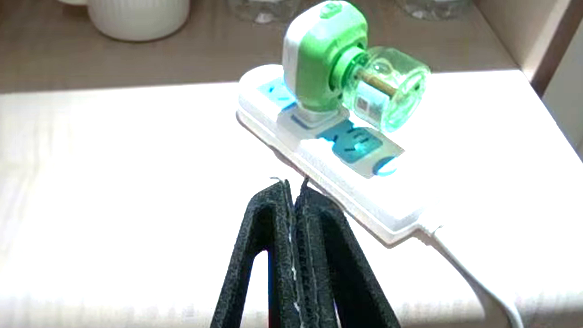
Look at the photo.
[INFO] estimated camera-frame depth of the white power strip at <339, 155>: 0.388 m.
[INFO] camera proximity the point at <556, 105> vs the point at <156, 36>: The point at <156, 36>.
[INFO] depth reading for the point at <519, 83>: 0.503 m.
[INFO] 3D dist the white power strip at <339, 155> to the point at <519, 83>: 0.202 m.
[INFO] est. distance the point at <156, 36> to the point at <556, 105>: 0.599 m.
